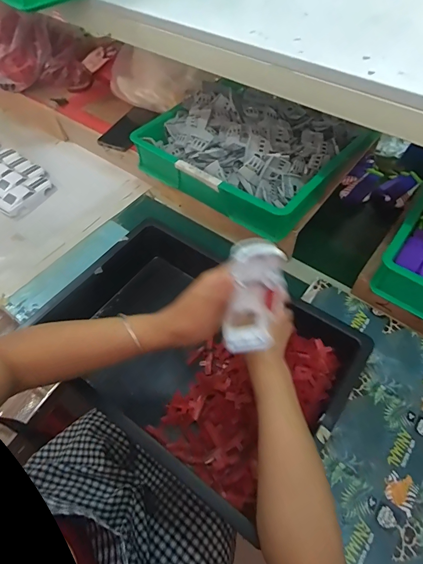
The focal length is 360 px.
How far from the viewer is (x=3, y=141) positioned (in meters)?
1.005

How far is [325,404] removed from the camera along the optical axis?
0.486 metres

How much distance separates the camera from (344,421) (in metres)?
0.555

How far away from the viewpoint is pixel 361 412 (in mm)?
560

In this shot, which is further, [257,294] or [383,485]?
[383,485]

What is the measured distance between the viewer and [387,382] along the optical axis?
587 mm

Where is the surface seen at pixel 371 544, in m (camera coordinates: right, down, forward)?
(0.204, 0.336, 0.457)

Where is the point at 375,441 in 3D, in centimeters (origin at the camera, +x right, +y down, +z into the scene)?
(24.6, 24.0, 53.7)

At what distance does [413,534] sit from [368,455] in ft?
0.328

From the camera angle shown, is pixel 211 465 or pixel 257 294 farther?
pixel 211 465

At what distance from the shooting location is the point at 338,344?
0.554 meters

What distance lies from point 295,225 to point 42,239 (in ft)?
1.754

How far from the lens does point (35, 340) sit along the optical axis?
43.9 centimetres

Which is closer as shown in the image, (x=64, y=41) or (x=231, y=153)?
(x=231, y=153)

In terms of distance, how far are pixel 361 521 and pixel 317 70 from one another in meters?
0.606

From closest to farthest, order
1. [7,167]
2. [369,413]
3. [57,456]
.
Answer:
[369,413] < [57,456] < [7,167]

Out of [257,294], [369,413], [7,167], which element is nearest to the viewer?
[257,294]

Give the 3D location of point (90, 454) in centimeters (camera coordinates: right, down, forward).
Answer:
(-20.6, 29.5, 61.0)

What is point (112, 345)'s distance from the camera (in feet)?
1.457

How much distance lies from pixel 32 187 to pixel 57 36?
480 millimetres

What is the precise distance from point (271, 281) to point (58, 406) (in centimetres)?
66.8

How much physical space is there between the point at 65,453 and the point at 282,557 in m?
0.441

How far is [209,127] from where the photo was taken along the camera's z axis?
706 mm
